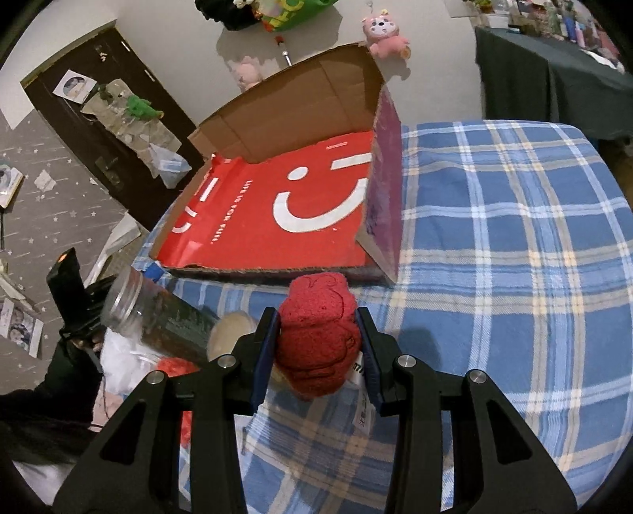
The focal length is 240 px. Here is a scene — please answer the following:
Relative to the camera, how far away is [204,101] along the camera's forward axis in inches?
50.79

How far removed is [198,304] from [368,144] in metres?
0.314

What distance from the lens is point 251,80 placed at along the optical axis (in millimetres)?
1038

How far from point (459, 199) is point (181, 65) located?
5.714 ft

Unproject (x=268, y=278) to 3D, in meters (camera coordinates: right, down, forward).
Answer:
(-0.046, 0.026, 0.241)

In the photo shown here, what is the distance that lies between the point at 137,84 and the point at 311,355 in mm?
1907

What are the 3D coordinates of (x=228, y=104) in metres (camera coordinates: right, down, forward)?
(-0.148, -0.254, 0.348)

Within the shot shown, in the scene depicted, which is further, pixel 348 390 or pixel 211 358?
pixel 348 390

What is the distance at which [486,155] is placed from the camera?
204 millimetres

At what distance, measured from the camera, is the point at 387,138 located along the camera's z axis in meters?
0.210

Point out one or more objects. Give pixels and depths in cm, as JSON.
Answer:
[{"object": "box", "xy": [277, 213], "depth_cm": 30.8}, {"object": "blue plaid tablecloth", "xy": [495, 245], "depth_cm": 15.3}, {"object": "beige lid", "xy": [234, 328], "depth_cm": 13.1}, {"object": "red bear-shaped sponge", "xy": [319, 340], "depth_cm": 9.5}]

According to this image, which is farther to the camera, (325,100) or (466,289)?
(325,100)

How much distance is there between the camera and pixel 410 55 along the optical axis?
780mm

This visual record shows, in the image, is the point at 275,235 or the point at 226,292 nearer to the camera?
the point at 226,292

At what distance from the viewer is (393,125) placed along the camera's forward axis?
0.243 meters

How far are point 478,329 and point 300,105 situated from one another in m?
0.363

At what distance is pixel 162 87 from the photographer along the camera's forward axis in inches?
46.64

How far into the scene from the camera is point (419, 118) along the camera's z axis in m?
1.063
